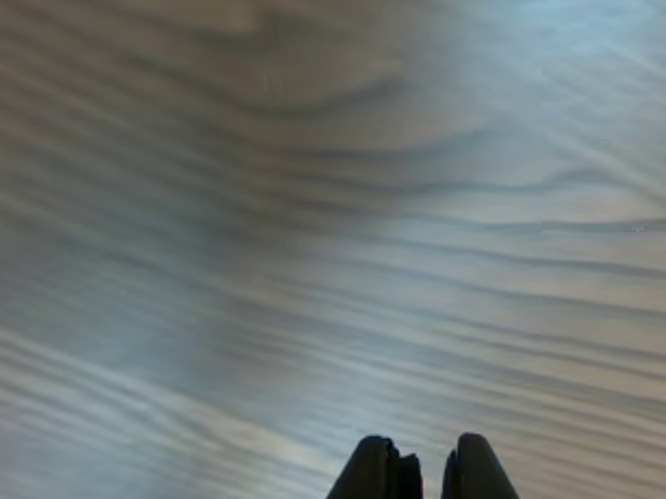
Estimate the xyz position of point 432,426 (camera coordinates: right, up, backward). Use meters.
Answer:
(0.034, -0.059, -0.235)

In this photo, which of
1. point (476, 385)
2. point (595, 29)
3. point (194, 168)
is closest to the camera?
point (595, 29)

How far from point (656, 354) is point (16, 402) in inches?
8.13

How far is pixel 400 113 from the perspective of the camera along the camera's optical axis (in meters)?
0.191

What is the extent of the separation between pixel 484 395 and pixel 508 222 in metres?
0.062

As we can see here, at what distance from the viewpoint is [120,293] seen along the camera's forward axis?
0.220 metres

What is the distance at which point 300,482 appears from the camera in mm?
248

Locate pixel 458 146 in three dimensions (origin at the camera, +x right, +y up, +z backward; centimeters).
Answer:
(3.5, 2.9, -19.3)

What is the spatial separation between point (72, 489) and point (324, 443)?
0.089 meters

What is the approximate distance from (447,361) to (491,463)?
0.143 meters

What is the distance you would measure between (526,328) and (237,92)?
112 millimetres

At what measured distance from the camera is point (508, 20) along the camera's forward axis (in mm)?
178

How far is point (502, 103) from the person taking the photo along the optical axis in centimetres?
18.7

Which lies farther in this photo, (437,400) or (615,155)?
(437,400)

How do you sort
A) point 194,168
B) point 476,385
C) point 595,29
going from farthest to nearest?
point 476,385 → point 194,168 → point 595,29

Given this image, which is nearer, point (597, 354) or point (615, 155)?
point (615, 155)

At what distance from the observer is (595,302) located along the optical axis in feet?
0.694

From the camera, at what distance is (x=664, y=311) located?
0.211 metres

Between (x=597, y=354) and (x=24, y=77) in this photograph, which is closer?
(x=24, y=77)

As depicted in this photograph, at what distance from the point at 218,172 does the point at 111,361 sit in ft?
0.241

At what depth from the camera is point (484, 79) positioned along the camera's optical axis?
0.185 m

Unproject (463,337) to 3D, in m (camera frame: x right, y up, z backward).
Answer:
(0.041, -0.028, -0.219)

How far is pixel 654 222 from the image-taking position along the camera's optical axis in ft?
0.653
